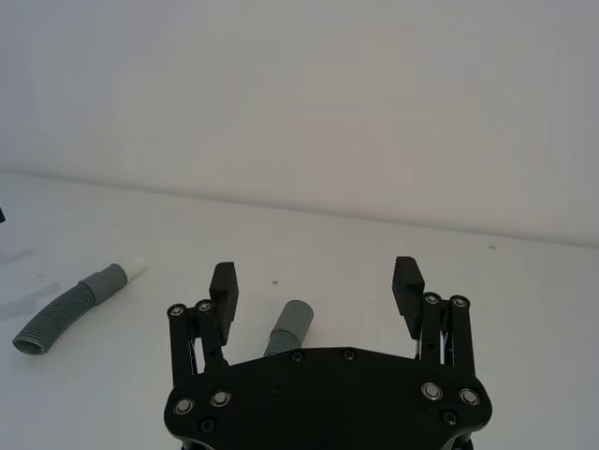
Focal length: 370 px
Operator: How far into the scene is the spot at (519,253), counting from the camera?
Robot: about 45.2 cm
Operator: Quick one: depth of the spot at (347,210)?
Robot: about 51.0 cm
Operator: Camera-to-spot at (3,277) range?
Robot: about 38.3 cm
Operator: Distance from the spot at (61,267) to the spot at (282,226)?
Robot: about 25.9 cm
